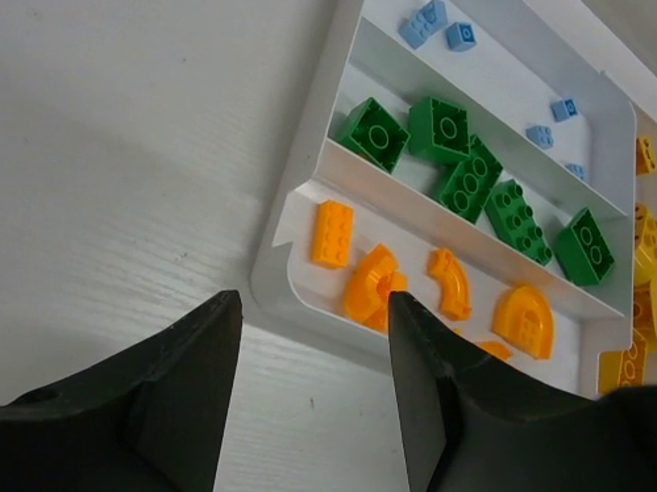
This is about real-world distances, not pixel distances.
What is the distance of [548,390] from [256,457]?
7.06 inches

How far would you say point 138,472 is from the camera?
7.4 centimetres

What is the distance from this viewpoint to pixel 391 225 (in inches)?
11.54

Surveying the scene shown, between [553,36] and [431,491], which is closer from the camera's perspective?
[431,491]

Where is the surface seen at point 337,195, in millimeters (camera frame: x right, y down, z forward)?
(5, -27, 277)

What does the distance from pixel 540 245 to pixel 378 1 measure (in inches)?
7.65

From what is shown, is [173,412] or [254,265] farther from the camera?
[254,265]

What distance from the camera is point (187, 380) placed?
0.10 metres

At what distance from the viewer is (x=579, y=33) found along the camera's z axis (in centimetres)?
47.2

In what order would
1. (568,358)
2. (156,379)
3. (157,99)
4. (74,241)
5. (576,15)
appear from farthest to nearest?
(576,15)
(568,358)
(157,99)
(74,241)
(156,379)

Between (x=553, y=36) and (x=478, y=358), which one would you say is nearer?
(x=478, y=358)

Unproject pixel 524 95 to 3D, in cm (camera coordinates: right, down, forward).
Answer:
(15.2, -11.7, 39.3)

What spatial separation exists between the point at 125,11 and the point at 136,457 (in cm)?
22.1

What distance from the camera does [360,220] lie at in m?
0.28

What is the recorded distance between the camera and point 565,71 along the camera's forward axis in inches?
15.68

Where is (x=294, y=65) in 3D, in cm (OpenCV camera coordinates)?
(-1.9, -9.8, 28.0)

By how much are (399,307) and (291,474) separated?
14.3cm

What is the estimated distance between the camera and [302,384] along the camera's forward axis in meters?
0.25

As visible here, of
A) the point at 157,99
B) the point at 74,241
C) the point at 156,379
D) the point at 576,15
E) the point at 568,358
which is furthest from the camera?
the point at 576,15

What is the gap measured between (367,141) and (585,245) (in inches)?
7.65

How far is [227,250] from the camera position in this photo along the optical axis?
0.784 feet

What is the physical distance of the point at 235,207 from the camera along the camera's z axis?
24.5 cm

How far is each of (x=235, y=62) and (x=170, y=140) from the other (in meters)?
0.06
